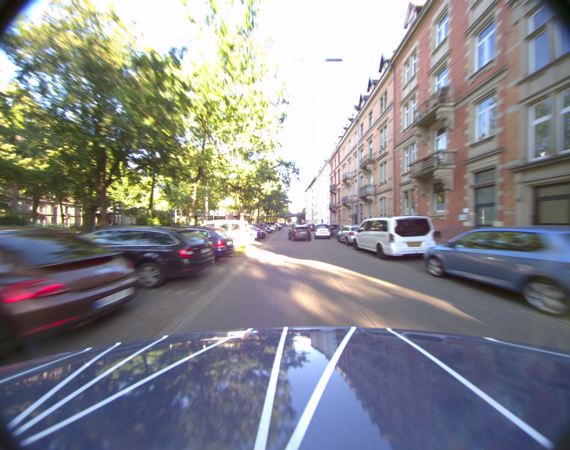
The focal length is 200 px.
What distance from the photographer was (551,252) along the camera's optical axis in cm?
333

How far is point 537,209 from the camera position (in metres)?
8.04

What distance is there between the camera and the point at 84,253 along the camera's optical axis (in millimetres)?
3186

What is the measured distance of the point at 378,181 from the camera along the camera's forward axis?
21.7 m

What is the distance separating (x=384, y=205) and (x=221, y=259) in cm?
1860

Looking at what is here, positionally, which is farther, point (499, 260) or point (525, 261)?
point (499, 260)

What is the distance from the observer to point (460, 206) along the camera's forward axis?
1142 cm

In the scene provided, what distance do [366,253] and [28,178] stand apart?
2291 cm

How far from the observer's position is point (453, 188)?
11807 mm

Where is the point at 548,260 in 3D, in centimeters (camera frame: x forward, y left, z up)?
(334, -437, -55)

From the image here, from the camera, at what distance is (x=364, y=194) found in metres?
23.6

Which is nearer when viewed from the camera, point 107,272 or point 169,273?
point 107,272

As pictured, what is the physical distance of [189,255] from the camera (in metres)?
4.92

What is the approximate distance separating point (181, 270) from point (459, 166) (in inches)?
580

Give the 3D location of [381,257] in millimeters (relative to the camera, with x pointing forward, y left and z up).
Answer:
(8689, -4152, -1302)

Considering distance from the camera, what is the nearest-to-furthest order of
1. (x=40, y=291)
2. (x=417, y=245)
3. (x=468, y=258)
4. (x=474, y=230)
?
(x=40, y=291) → (x=468, y=258) → (x=417, y=245) → (x=474, y=230)

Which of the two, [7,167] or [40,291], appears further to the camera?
[7,167]

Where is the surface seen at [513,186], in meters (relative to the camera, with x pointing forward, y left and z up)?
(8.67, -9.85, 1.77)

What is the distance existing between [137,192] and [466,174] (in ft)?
126

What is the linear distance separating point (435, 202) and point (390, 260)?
7732mm

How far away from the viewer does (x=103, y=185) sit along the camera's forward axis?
12036 mm

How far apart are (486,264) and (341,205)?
110 feet

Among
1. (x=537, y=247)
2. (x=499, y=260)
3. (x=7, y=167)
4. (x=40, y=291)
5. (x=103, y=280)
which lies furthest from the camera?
(x=7, y=167)
